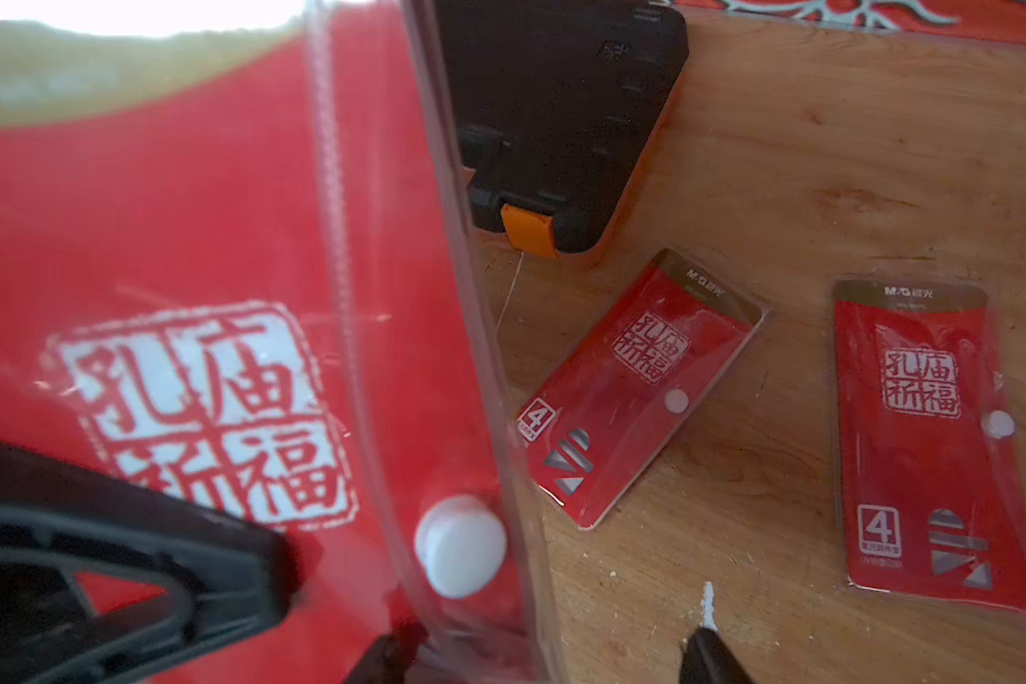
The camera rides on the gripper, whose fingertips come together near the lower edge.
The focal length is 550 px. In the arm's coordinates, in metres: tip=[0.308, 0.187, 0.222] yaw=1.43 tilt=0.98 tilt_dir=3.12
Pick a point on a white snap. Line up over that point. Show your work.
White snap: at (461, 547)
Spot straight below the gripper: (623, 671)
Error right in the image ~ -0.010 m
Error up in the image ~ 0.015 m
Image right, in the arm's axes = (cos(yaw), sin(yaw)) = (cos(1.43), sin(1.43)) = (0.140, 0.990)
Image up, in the arm's axes = (-sin(yaw), cos(yaw)) = (-0.990, 0.140)
Move = error right * image right + error up * image up = -0.010 * (0.140, 0.990) + 0.015 * (-0.990, 0.140) = (-0.016, -0.008) m
Target = tip + move = (0.308, 0.187) + (-0.016, -0.008) = (0.292, 0.179) m
Distance to move = sqrt((-0.016)**2 + (-0.008)**2) = 0.018 m
Lined up already (within 0.02 m)? 0.018 < 0.02, so yes
